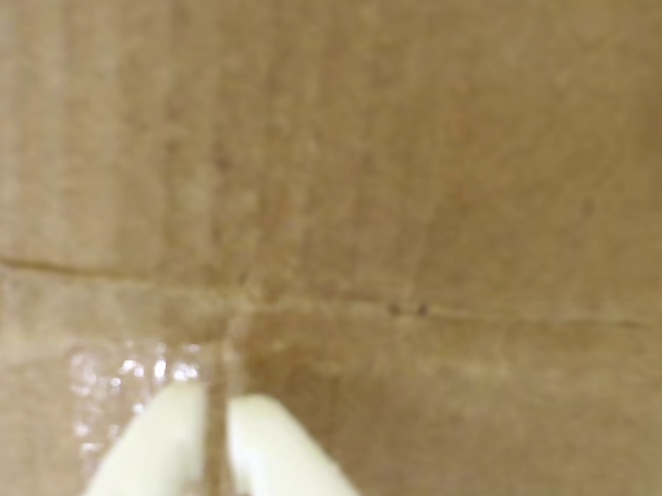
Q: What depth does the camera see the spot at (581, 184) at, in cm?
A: 8.9 cm
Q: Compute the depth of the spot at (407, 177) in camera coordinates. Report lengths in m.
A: 0.089 m
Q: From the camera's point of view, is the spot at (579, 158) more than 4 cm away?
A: yes
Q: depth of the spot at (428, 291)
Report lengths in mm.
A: 92 mm
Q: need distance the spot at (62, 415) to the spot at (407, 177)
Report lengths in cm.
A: 3.4 cm
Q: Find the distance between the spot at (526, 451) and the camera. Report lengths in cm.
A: 10.0 cm
